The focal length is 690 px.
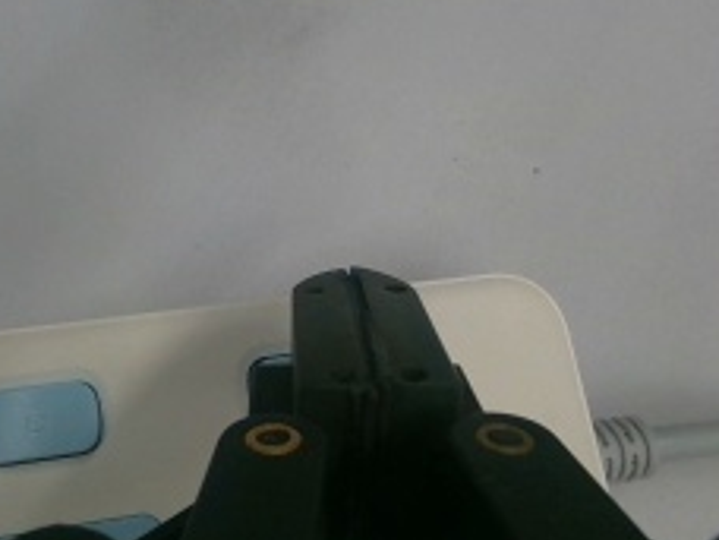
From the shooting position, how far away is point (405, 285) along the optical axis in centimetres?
10.2

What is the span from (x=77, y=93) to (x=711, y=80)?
162 millimetres

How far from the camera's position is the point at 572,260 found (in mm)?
167

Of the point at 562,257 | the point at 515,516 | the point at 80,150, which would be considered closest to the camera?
the point at 515,516

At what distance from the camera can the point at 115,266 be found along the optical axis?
0.140m

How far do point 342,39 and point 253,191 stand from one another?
4.6 cm

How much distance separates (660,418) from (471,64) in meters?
0.095

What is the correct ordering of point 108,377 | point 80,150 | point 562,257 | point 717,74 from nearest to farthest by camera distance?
point 108,377 → point 80,150 → point 562,257 → point 717,74

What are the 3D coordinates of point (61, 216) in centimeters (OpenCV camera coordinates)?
(-6.4, -1.1, 14.0)

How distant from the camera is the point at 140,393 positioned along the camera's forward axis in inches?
4.18

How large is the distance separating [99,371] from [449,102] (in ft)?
0.351

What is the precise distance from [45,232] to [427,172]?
0.087 m

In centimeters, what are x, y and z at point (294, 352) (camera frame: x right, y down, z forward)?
(-0.8, 1.0, 8.4)

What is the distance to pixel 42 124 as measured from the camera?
14.4 centimetres

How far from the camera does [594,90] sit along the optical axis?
0.598 ft

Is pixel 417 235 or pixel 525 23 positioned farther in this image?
pixel 525 23

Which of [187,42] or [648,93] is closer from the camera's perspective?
[187,42]

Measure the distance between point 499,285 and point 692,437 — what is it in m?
0.065

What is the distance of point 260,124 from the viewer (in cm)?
15.7

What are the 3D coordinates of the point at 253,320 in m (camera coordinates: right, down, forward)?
(-0.018, 0.009, 0.115)

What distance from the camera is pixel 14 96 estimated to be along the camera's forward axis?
145mm

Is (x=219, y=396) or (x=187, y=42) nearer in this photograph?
(x=219, y=396)

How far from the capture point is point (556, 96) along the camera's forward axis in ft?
0.587
